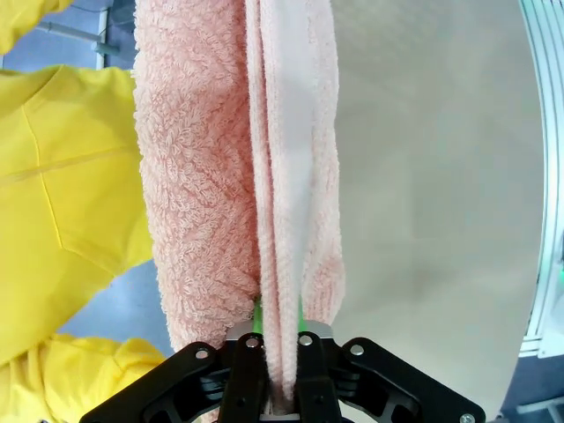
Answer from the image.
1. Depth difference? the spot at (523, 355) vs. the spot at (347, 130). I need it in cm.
approx. 10.0 centimetres
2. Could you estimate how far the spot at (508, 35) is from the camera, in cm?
approx. 34.9 centimetres
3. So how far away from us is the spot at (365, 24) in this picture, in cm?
approx. 41.4 centimetres
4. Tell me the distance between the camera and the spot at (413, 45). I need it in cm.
approx. 40.0 centimetres
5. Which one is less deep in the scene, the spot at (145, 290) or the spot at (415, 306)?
the spot at (415, 306)
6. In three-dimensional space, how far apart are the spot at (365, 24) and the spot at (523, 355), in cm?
approx. 78.6 centimetres
